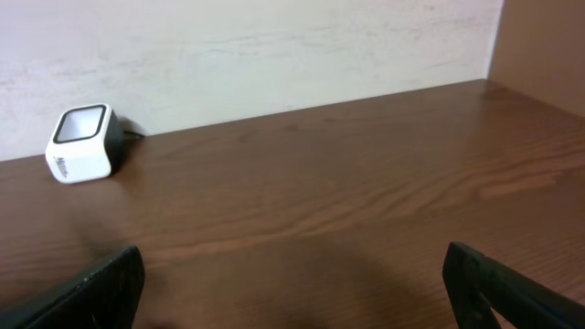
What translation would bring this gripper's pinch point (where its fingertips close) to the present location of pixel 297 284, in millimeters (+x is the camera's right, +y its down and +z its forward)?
(7, 76, 176)

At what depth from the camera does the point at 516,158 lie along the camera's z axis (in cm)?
38.6

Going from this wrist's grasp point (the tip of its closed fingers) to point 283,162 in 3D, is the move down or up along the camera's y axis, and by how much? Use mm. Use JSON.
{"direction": "up", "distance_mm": 36}

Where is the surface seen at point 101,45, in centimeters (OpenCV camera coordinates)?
(-30.9, -19.4, 48.3)

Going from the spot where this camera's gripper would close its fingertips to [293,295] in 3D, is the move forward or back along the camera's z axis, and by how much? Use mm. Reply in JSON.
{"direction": "forward", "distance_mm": 167}

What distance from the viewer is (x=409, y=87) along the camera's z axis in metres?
0.61

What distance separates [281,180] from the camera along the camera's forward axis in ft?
1.34

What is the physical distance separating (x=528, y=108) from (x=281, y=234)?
0.48 meters

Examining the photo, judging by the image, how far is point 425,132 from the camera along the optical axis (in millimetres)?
470

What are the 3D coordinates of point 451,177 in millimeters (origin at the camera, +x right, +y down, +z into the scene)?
(203, 18, 371)

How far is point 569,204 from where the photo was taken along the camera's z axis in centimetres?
31.1

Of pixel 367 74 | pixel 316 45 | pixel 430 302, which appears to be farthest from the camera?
pixel 367 74

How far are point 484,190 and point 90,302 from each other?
0.39 m

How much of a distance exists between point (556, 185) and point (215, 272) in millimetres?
390

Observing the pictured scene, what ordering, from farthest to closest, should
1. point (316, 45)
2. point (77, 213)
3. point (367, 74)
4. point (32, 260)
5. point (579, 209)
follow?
point (367, 74) → point (316, 45) → point (77, 213) → point (32, 260) → point (579, 209)

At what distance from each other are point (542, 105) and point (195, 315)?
2.000 feet

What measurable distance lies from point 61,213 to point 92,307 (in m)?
0.43

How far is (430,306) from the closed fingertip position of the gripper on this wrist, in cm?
20.2

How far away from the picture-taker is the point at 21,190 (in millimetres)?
469

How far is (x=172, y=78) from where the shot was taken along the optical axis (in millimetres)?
527

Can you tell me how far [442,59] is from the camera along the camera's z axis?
58.8cm

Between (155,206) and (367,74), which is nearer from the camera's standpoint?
(155,206)

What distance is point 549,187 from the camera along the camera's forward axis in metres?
0.33

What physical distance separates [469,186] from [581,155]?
0.17 metres

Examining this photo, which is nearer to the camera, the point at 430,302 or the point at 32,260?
the point at 430,302

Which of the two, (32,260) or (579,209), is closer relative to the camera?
(579,209)

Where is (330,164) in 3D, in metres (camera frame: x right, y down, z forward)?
(0.058, 0.002, 0.426)
